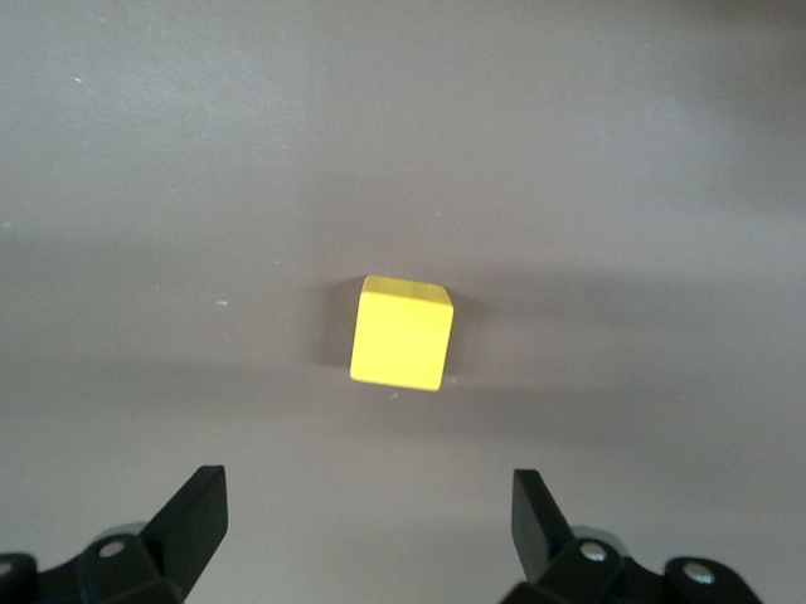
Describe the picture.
A yellow block sits on a plain grey surface, with the two black fingers of a gripper visible at the bottom edge.
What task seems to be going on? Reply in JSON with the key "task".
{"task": "reaching to pick up a yellow block"}
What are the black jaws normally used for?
Gripping and holding objects
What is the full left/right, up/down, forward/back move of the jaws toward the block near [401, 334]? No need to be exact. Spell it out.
right by one centimetre, then up by three centimetres, then forward by ten centimetres
